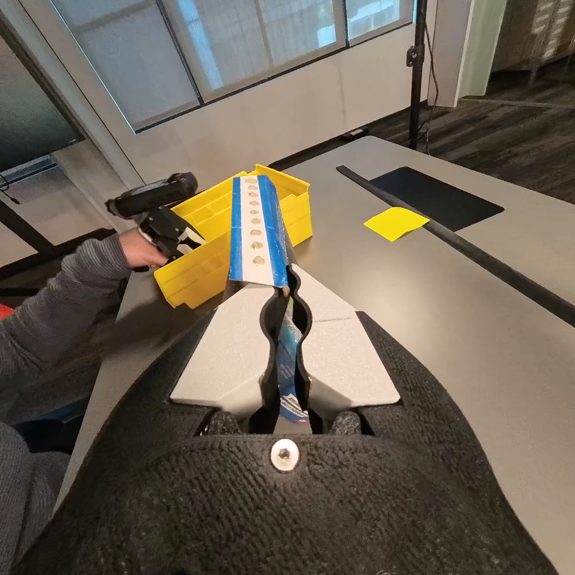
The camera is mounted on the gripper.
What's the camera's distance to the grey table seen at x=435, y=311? ~1.0ft
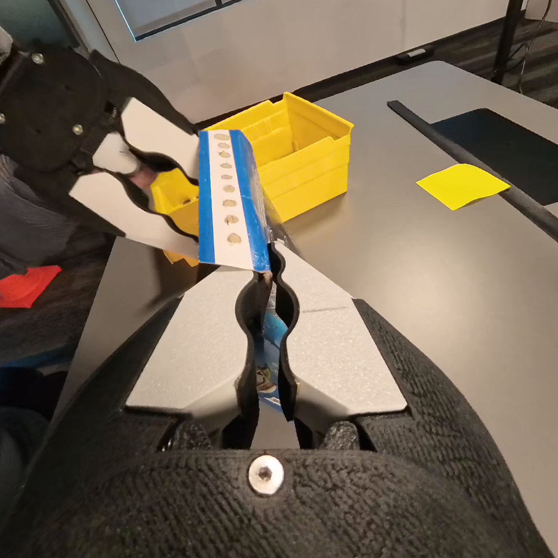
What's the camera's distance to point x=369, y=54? ~8.3ft
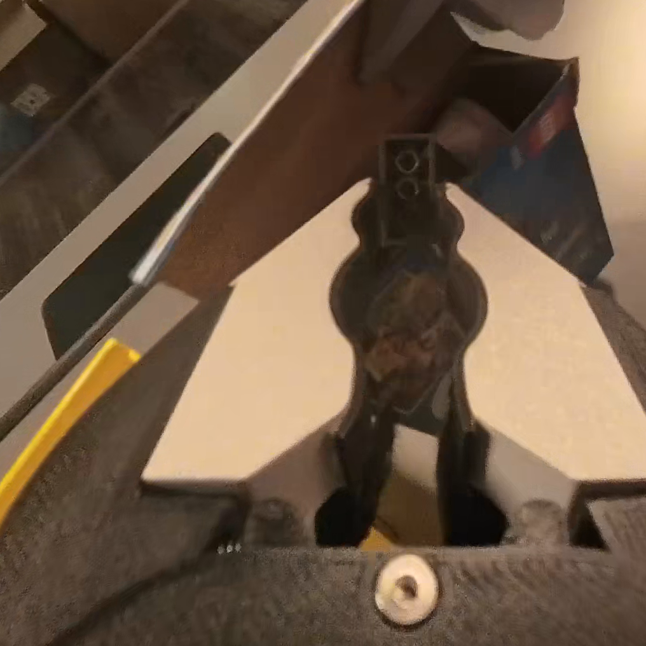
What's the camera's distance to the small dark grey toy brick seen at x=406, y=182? ~0.4ft
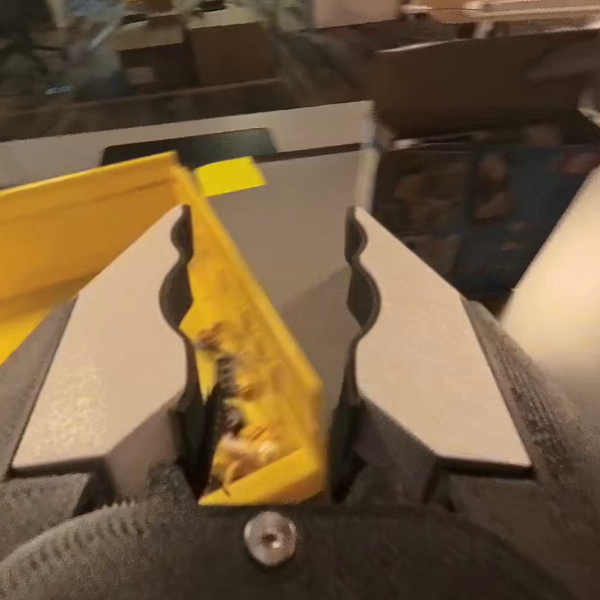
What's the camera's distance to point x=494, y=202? ~1.0ft
